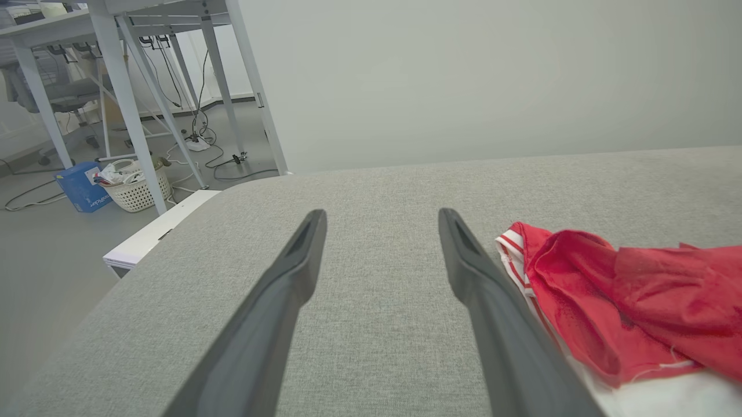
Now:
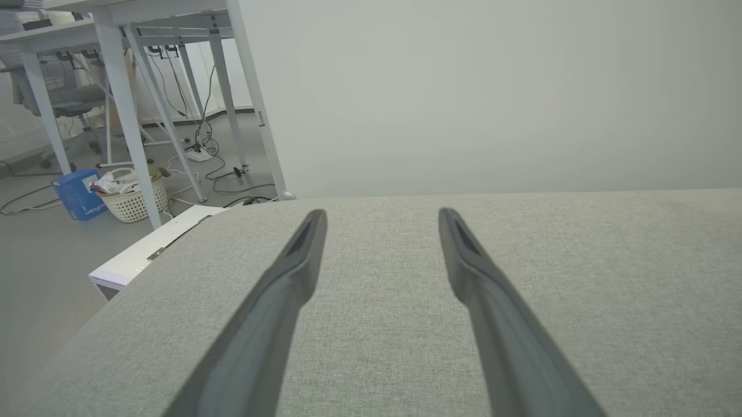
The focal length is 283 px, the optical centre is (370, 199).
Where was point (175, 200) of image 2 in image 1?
[177, 188]
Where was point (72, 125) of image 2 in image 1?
[68, 120]
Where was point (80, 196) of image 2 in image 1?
[84, 188]
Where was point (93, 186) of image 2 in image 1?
[96, 178]
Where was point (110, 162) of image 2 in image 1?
[109, 156]
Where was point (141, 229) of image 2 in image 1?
[147, 216]
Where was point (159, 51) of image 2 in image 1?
[150, 41]
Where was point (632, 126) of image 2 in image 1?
[615, 94]
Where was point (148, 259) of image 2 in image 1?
[159, 241]
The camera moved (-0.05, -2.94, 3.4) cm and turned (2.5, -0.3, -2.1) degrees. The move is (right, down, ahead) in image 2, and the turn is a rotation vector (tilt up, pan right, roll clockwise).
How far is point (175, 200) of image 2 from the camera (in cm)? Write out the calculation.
Match in image 1: (177, 188)
Lens distortion: small
With the camera's turn undone = (177, 188) rotated by (-2.5, 0.3, 2.1) degrees = (180, 193)
Parallax in y = 193 − 200 = -7 px, too small to triangulate
Depth ≈ 135.8 cm
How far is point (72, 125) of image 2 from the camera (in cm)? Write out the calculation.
Match in image 1: (68, 120)
Lens distortion: too large to triangulate
Depth ≈ 209.3 cm
